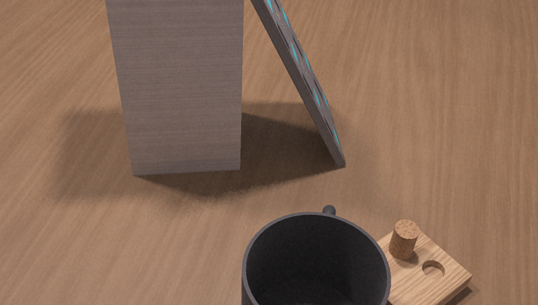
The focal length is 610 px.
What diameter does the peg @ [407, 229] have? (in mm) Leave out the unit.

19

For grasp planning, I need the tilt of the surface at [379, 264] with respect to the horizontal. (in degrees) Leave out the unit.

90

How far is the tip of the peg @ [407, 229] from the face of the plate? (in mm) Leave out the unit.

27

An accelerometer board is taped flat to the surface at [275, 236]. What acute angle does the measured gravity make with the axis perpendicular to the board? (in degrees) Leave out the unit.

90

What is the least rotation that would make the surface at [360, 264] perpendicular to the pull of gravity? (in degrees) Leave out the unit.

89

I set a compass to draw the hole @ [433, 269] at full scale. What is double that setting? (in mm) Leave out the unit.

18

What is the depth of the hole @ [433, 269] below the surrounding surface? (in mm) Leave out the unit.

6

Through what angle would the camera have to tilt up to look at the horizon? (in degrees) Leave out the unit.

45

